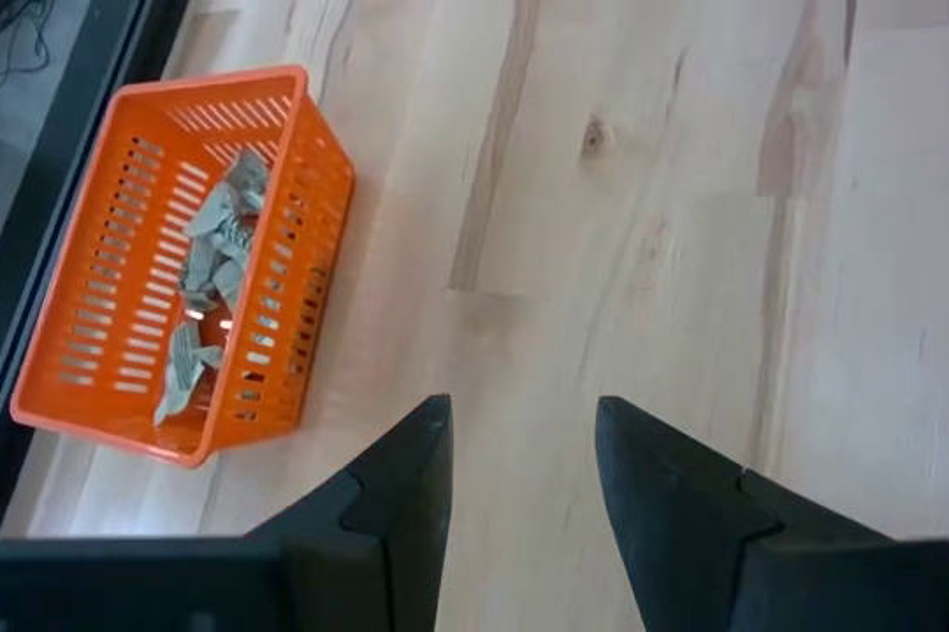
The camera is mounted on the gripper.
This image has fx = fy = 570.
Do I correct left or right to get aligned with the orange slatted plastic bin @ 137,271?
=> Left.
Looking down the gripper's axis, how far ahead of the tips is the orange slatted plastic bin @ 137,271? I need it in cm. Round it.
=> Around 16 cm.
